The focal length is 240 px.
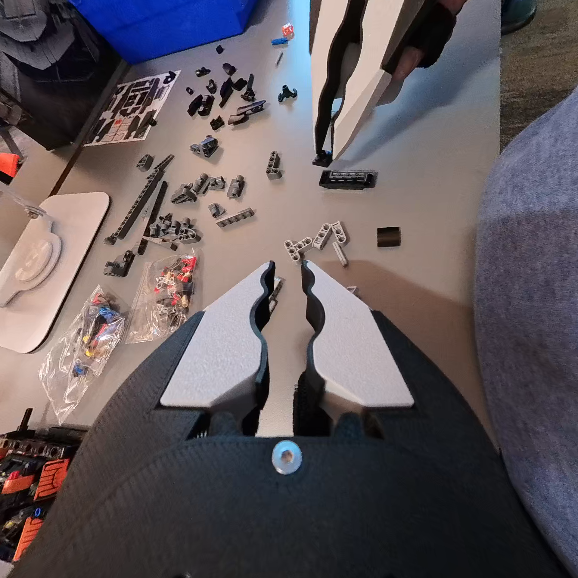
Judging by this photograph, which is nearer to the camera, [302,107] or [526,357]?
[526,357]

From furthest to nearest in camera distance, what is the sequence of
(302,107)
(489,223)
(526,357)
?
(302,107)
(489,223)
(526,357)

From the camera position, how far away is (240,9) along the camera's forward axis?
13.70 inches

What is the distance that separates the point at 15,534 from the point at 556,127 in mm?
425

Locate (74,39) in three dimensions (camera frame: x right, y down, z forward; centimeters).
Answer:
(-37.5, -43.6, 42.4)

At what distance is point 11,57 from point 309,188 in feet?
1.67

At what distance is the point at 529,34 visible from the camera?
112.3cm

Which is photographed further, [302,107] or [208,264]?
[302,107]

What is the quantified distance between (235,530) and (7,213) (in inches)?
25.18

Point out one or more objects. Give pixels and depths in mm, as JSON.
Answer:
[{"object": "small plate", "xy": [322, 160], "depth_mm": 212}, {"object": "long black plate", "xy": [347, 179], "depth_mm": 219}, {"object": "part-built model", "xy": [25, 469], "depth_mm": 180}, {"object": "blue bin", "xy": [162, 22], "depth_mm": 386}, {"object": "black tile", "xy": [388, 237], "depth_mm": 191}, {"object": "white board", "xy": [47, 259], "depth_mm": 318}]

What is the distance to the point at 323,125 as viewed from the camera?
0.662ft

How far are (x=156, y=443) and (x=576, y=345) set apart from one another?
0.15 meters

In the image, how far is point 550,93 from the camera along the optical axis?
39.19 inches

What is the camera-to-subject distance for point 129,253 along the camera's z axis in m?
0.28

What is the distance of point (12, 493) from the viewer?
0.17 metres

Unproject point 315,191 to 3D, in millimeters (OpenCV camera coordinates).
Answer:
(26, -94, 234)

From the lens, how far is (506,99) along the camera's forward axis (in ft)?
3.44

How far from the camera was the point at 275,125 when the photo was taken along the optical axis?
0.28 m
